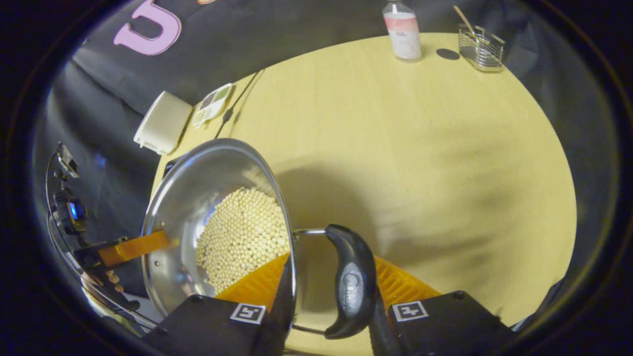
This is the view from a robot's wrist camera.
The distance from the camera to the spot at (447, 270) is 17.3 cm.
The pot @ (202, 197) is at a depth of 23.9 cm.
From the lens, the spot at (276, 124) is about 38.6 cm away.
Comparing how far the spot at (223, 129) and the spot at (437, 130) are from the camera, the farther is the spot at (223, 129).
